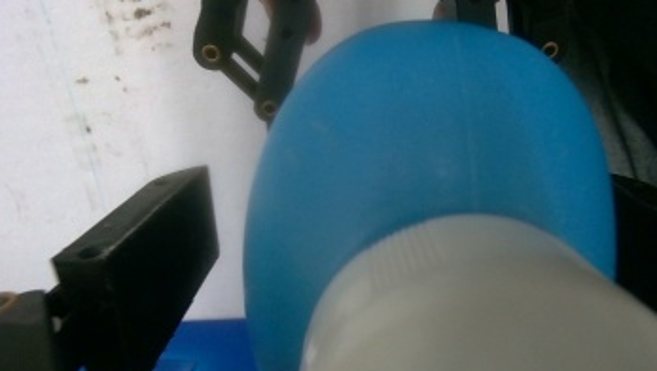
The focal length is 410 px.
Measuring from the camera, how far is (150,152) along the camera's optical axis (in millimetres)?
282

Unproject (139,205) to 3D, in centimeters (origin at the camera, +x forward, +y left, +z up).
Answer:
(8.4, 3.8, -0.4)

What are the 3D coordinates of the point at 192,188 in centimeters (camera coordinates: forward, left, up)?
(9.5, 3.1, -0.1)

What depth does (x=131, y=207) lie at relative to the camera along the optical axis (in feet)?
0.274

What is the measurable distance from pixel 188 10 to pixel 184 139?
0.265ft

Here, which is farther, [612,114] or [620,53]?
[612,114]

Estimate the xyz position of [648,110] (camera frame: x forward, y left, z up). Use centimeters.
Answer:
(30.9, -25.5, 6.0)

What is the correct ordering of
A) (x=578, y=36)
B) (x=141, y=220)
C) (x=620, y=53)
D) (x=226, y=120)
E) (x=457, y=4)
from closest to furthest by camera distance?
(x=141, y=220), (x=457, y=4), (x=226, y=120), (x=620, y=53), (x=578, y=36)

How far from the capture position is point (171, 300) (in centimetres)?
8.8

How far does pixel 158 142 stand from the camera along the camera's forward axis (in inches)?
11.01

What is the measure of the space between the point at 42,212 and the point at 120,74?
11.9 cm

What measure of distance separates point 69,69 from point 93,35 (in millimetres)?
29

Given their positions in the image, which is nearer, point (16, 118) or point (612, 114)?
point (16, 118)

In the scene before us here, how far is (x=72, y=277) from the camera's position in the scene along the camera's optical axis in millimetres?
68

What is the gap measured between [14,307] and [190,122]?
0.723 ft

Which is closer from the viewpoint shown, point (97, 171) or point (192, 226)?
point (192, 226)

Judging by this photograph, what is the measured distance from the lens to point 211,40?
0.111m

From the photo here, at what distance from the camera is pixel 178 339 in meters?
0.303

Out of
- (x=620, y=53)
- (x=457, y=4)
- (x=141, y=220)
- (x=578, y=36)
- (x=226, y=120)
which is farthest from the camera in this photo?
(x=578, y=36)

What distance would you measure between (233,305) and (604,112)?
1.135ft

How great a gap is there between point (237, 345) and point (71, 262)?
0.798 ft

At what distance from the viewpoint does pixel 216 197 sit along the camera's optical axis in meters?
0.289

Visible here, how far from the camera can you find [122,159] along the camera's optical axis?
11.23 inches
